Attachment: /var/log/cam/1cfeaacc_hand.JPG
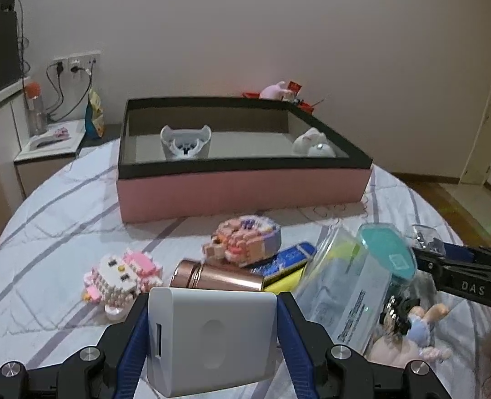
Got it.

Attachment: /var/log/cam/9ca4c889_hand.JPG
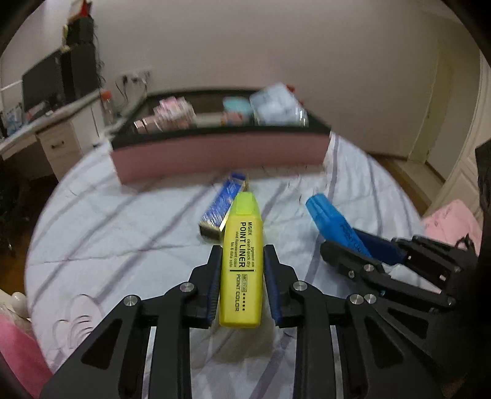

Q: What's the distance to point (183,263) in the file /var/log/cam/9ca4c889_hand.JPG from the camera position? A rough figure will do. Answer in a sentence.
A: It's about 134 millimetres away.
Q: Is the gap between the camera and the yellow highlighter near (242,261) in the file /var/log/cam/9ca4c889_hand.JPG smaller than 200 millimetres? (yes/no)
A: Yes
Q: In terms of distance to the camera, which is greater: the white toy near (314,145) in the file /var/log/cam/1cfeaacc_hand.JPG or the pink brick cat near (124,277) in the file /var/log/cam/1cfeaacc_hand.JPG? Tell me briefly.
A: The white toy.
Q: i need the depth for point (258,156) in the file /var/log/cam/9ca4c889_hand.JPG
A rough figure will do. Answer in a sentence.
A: That's 224 millimetres.
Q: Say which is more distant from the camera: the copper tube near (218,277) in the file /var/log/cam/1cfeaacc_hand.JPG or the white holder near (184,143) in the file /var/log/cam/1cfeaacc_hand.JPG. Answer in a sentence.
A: The white holder is further away.
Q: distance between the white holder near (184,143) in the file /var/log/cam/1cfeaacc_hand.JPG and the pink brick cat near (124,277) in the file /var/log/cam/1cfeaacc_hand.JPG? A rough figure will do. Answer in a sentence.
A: It comes to 168 millimetres.
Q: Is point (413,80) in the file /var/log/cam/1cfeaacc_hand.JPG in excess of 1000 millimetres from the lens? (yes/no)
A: Yes
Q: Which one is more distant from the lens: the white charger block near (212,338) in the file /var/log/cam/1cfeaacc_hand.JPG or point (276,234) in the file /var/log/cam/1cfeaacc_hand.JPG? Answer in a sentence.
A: The more distant is point (276,234) in the file /var/log/cam/1cfeaacc_hand.JPG.
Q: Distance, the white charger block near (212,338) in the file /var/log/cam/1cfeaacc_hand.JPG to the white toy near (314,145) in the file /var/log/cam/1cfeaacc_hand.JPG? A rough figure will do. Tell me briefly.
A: 296 millimetres or so.
